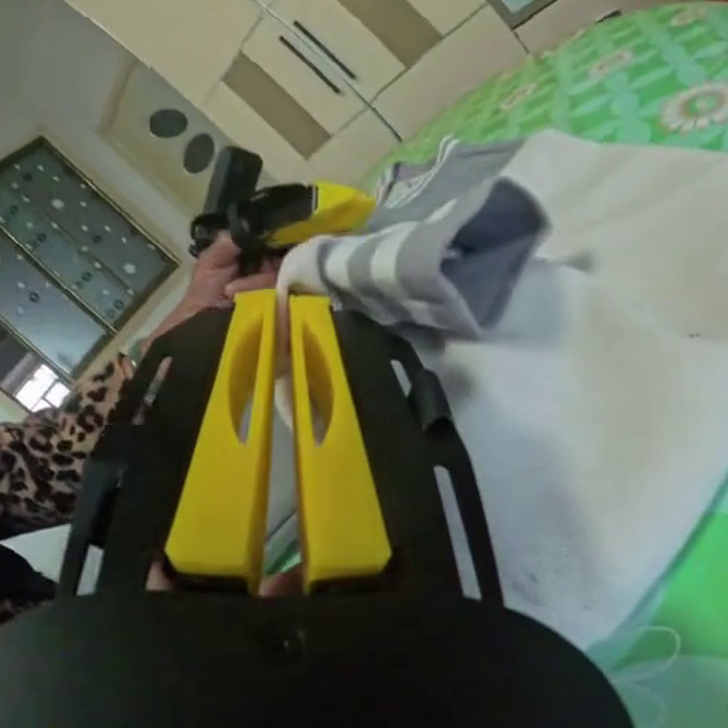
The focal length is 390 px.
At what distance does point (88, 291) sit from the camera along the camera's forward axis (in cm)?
198.0

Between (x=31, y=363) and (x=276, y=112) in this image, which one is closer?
(x=276, y=112)

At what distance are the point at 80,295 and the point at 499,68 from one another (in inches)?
93.26

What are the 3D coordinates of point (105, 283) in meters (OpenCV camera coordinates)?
(-1.582, -0.495, 2.061)

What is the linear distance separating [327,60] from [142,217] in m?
1.93

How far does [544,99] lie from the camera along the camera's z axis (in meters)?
0.44

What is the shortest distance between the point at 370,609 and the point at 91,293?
8.457 ft

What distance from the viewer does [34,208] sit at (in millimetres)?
1777

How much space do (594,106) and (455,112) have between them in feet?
1.72

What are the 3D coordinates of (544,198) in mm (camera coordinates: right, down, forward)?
(150, -129, 292)

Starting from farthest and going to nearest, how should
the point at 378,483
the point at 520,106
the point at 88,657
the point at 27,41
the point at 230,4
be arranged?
the point at 27,41, the point at 230,4, the point at 520,106, the point at 378,483, the point at 88,657

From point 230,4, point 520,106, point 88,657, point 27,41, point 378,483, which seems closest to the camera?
point 88,657

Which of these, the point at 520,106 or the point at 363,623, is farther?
the point at 520,106

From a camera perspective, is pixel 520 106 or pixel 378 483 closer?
pixel 378 483

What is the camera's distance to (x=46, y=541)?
1.47 metres

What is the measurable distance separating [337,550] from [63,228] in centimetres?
275.4

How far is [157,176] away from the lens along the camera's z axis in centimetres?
220.3

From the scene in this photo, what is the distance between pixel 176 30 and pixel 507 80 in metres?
1.07

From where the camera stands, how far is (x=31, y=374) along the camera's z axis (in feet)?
5.45

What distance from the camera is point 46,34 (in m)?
1.33

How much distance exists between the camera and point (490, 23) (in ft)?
2.64

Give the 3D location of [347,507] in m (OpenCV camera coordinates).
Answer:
(-0.002, 0.026, 0.069)

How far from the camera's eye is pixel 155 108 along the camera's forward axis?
180.4cm
